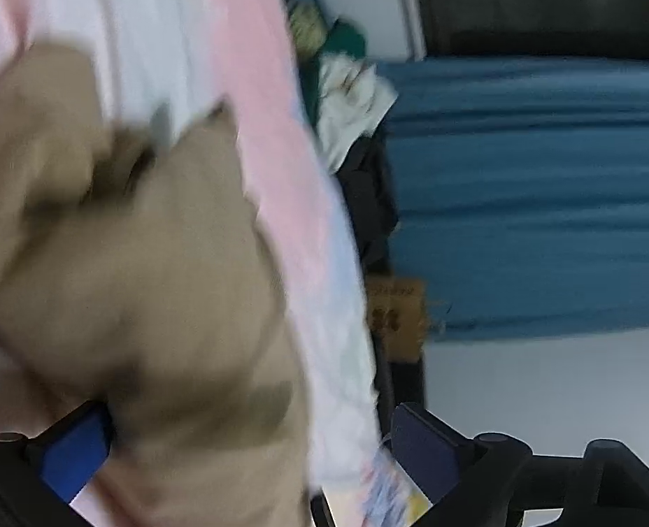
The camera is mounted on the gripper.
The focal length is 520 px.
what is the distance from camera to point (362, 35) minus the distance to point (133, 40)
[A] 15 cm
[B] 31 cm
[C] 122 cm
[D] 61 cm
-> C
how much further is point (503, 326) than point (140, 81) from the cam
[A] 210 cm
[B] 42 cm
[C] 123 cm
[D] 72 cm
-> A
For the log: distance between the bare white floor at (585, 394) and point (362, 35)?
[A] 173 cm
[B] 47 cm
[C] 91 cm
-> A
Identify the one closer to the camera: point (368, 374) or the bare white floor at (585, 394).
[A] point (368, 374)
[B] the bare white floor at (585, 394)
-> A
the depth at point (517, 212)?
[A] 364 cm
[B] 1268 cm
[C] 195 cm
[D] 680 cm
-> C
Work out how far point (459, 516) is from the camera's viewpoint.
[A] 2 cm
[B] 3 cm
[C] 1 cm
[D] 7 cm
-> D
I'd like to know the distance between point (459, 516) and point (503, 326).
[A] 405 cm
[B] 242 cm
[C] 145 cm
-> B
